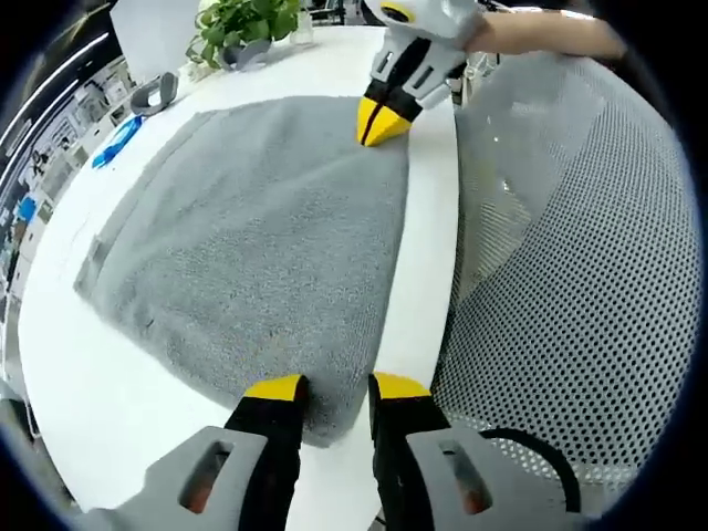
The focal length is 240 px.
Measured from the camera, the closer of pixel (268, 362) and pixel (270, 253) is pixel (268, 362).
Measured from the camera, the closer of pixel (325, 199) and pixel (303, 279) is pixel (303, 279).
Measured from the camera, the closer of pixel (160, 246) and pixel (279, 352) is pixel (279, 352).
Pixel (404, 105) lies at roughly 0.160 m from the camera.
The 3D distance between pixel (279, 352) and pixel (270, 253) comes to 0.067 m.
